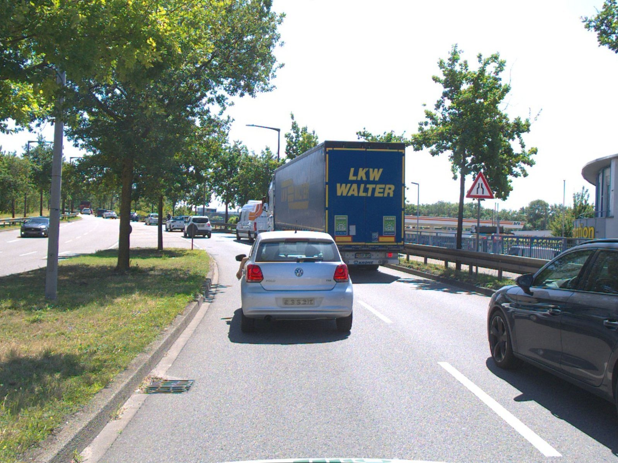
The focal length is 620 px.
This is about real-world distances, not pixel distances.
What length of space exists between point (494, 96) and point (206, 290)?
9.93m

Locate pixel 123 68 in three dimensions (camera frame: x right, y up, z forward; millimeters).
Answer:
(-2144, 1789, 7176)

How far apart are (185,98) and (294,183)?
9.83 meters

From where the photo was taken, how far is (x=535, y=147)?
805 inches

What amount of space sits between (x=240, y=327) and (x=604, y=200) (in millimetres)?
30084

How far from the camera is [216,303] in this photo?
12617 millimetres

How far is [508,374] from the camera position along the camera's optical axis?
6.59m

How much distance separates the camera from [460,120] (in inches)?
757

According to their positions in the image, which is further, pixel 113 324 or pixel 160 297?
pixel 160 297

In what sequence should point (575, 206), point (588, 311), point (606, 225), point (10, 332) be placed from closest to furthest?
point (588, 311) < point (10, 332) < point (606, 225) < point (575, 206)

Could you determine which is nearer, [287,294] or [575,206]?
[287,294]

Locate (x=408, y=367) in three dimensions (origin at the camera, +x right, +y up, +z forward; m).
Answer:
(1.11, -1.43, 6.92)

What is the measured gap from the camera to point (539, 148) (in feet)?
67.1

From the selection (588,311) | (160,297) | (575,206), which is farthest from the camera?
(575,206)

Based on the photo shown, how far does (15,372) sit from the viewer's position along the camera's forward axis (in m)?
5.89

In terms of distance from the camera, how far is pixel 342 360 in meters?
7.37

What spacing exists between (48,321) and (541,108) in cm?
1580

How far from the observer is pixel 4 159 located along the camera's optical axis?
49857mm

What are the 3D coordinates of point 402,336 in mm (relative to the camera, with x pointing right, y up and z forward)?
(1351, -1440, 8987)

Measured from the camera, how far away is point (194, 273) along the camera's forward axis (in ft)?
55.4

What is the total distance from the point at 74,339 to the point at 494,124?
45.8ft

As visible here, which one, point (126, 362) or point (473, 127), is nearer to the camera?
point (126, 362)

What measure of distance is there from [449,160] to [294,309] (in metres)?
13.8
